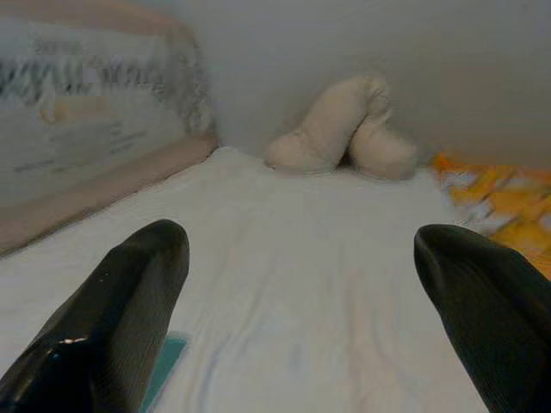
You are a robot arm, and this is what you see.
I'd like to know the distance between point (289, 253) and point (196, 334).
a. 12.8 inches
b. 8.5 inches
b
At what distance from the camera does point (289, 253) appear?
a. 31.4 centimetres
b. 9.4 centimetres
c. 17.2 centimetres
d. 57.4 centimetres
d
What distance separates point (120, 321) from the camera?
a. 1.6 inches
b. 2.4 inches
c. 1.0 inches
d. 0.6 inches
b
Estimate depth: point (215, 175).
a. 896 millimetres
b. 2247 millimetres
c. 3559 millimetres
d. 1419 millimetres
a
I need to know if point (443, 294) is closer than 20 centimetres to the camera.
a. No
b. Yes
b
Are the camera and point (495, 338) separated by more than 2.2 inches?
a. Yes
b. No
a
